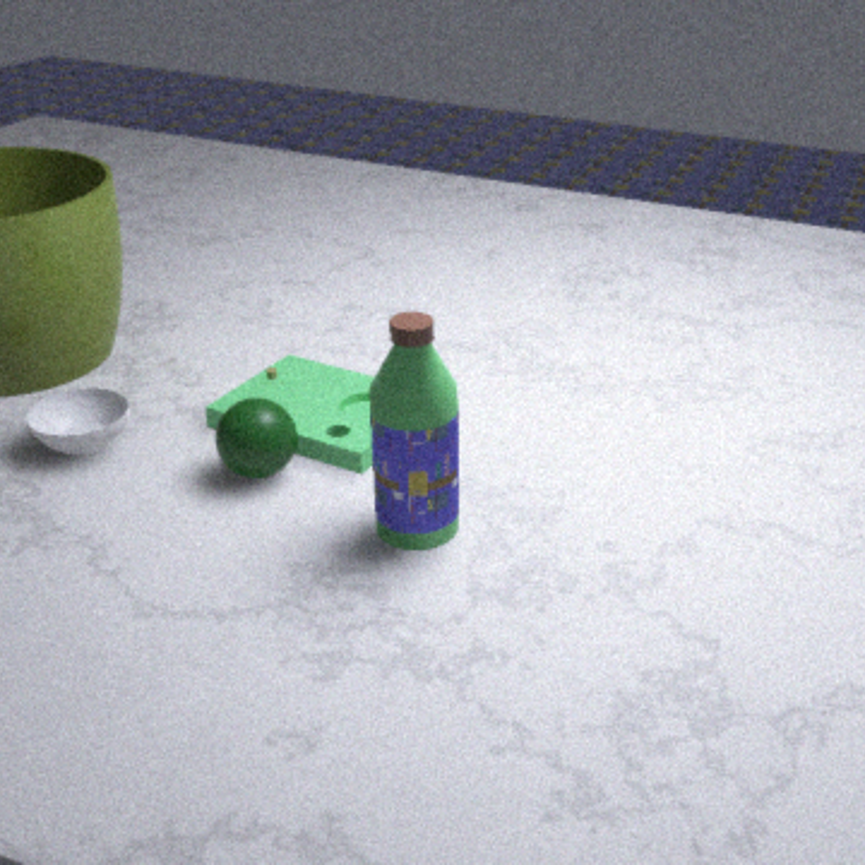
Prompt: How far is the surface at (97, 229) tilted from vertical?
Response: 1 degree

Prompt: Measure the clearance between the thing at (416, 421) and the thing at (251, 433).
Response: 8.7 centimeters

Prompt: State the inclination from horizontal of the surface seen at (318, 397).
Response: 0 degrees

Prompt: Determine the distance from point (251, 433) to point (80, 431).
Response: 18.4 centimeters

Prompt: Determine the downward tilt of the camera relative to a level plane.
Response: 30 degrees

